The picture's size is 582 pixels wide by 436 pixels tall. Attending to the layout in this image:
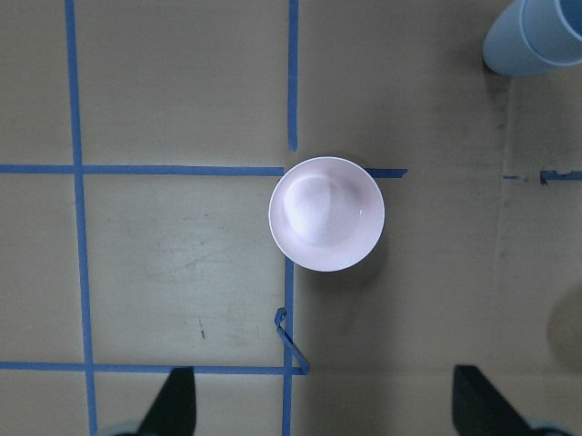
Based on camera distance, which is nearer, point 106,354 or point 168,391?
point 168,391

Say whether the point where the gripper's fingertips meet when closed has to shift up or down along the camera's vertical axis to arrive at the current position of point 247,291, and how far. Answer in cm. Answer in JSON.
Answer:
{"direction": "down", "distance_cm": 2.8}

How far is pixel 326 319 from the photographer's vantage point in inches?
19.50

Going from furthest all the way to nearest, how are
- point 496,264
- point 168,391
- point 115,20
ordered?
1. point 496,264
2. point 115,20
3. point 168,391

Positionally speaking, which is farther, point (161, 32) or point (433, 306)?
point (433, 306)

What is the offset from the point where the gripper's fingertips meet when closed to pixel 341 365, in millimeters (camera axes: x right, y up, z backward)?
(44, -119, -344)

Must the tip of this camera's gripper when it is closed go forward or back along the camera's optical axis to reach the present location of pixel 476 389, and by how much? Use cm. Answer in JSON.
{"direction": "back", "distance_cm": 3.3}

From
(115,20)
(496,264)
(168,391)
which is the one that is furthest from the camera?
(496,264)

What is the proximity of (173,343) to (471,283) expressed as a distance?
1.173ft

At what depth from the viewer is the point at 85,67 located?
17.85 inches

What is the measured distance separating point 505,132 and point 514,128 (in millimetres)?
10

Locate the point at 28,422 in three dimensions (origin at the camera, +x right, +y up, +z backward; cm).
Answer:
(-33.0, -25.5, -51.8)

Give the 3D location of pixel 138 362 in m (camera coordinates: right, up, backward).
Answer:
(-0.188, -0.175, -0.506)

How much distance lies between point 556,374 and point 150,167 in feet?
1.761

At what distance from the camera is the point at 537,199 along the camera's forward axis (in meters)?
0.472

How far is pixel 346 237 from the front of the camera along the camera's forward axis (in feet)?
1.552

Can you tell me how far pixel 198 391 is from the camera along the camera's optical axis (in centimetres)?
51.1

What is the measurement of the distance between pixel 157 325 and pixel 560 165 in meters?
0.495

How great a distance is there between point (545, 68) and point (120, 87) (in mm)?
418

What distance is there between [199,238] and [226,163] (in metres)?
0.092

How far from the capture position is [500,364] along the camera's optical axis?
502 millimetres

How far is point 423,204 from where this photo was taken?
474mm

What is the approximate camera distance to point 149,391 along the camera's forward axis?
51.1 cm

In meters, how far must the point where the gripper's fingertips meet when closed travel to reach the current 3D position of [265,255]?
0.328

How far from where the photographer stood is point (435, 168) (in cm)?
46.8

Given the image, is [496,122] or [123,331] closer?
[496,122]

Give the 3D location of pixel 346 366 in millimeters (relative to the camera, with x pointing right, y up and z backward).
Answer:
(61, -179, -504)
